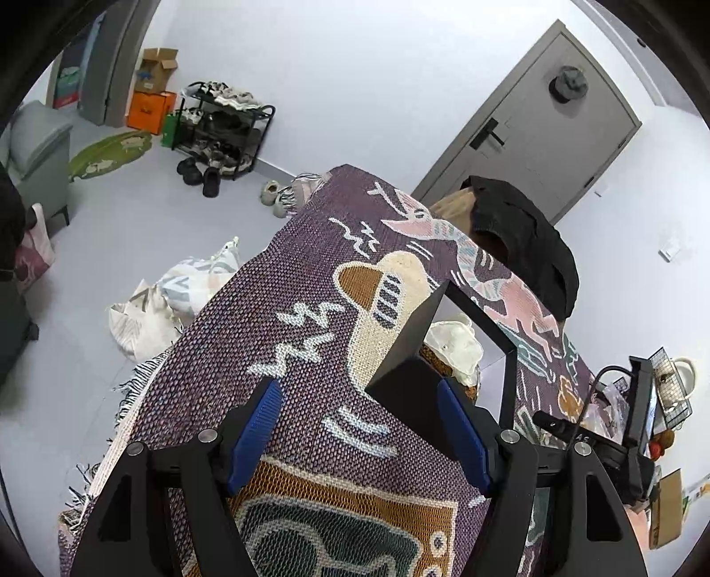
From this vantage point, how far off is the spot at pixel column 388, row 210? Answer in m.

0.393m

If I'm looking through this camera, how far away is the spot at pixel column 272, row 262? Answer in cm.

20.2cm

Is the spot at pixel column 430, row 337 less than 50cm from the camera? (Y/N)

Y

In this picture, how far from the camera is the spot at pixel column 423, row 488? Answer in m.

0.165m

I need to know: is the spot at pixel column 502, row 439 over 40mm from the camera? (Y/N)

Y

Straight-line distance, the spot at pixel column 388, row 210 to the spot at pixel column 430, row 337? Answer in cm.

26.7cm

